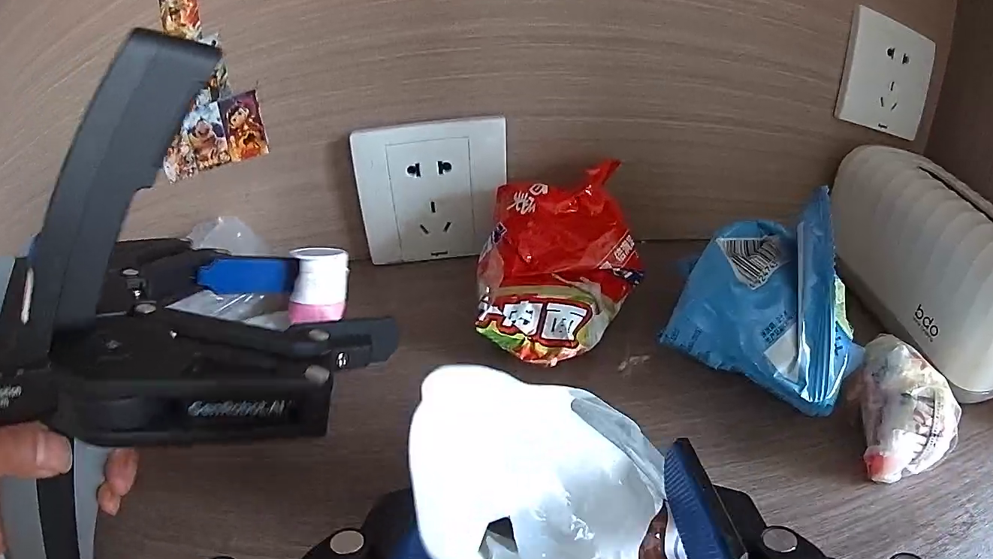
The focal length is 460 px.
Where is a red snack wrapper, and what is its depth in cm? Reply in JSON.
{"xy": [558, 266], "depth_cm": 20.0}
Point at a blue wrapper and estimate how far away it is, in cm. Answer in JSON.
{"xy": [754, 310], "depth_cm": 16.4}
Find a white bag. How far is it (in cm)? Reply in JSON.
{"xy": [541, 506], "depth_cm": 9.5}
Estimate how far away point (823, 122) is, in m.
0.24
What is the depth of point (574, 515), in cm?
9.7
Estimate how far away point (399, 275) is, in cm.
25.6
